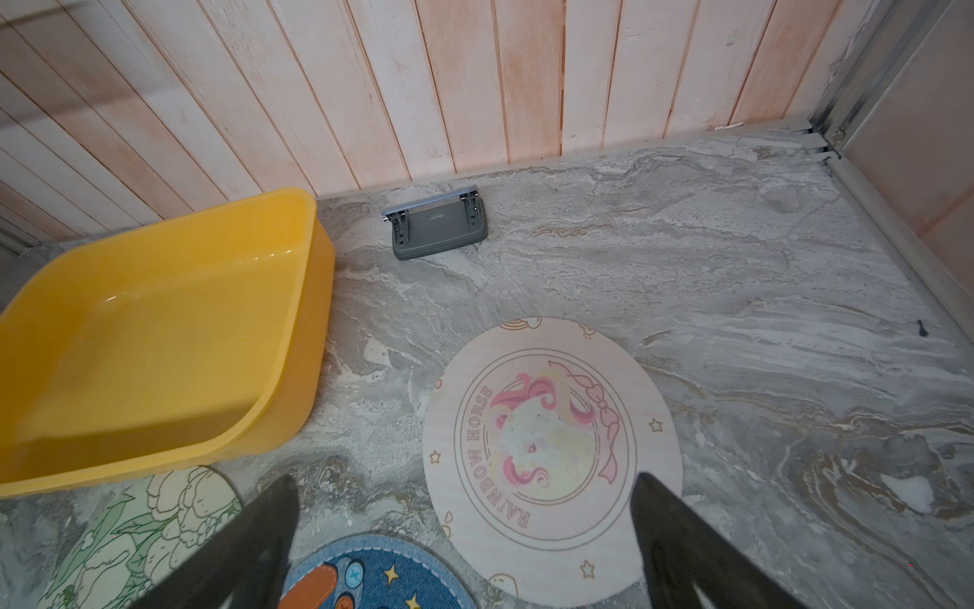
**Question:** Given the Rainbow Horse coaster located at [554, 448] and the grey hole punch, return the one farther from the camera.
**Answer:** grey hole punch

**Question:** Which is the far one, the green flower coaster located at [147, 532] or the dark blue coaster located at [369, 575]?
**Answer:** green flower coaster

